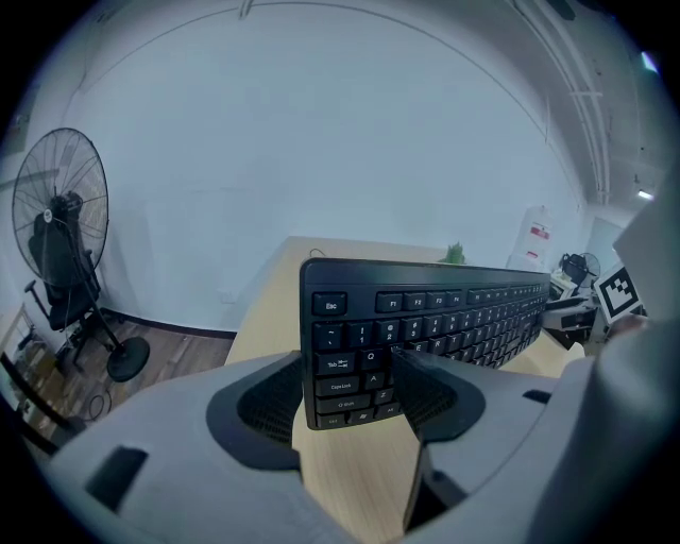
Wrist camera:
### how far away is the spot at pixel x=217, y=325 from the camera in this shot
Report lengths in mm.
roughly 847 millimetres

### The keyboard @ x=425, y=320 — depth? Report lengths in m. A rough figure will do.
roughly 0.10 metres

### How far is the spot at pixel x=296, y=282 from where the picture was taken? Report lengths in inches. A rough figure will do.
roughly 15 inches

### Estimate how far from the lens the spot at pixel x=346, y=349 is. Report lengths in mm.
roughly 90 millimetres

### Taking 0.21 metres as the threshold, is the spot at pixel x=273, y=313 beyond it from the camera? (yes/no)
yes

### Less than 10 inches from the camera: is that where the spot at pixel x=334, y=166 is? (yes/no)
no

